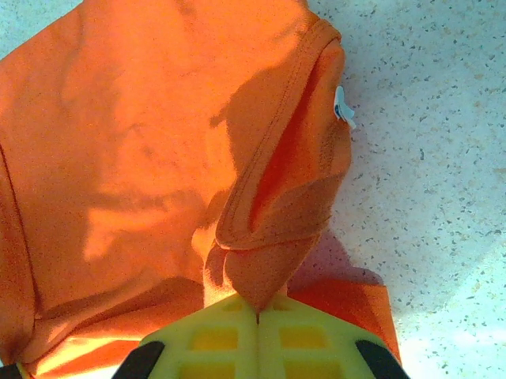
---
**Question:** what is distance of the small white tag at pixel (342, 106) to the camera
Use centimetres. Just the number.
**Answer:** 20

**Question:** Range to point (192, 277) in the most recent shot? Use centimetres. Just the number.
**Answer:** 28

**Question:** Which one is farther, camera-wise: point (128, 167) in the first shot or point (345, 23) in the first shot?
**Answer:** point (128, 167) in the first shot

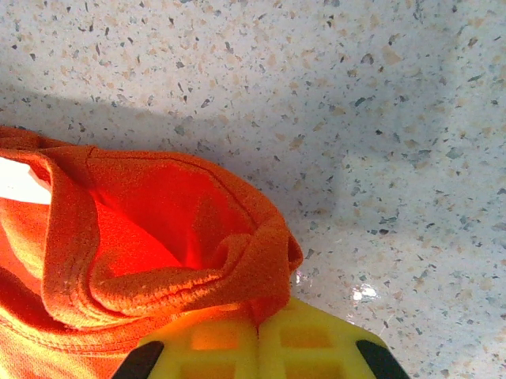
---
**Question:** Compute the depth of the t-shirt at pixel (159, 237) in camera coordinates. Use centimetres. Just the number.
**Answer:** 11

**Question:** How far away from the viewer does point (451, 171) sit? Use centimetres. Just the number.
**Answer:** 10

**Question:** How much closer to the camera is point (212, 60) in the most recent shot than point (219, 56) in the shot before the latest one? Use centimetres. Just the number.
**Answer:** 16

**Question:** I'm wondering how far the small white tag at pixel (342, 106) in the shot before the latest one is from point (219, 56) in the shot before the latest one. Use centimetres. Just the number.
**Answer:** 12

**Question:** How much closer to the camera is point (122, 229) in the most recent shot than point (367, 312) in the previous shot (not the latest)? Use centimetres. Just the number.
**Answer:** 11

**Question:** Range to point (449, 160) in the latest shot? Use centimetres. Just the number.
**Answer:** 10

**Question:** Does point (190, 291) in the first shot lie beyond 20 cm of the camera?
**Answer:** yes

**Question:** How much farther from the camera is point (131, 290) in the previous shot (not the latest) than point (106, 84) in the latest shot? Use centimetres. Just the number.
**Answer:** 18

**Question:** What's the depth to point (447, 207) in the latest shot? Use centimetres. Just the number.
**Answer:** 10

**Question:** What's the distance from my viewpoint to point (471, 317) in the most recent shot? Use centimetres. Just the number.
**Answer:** 11

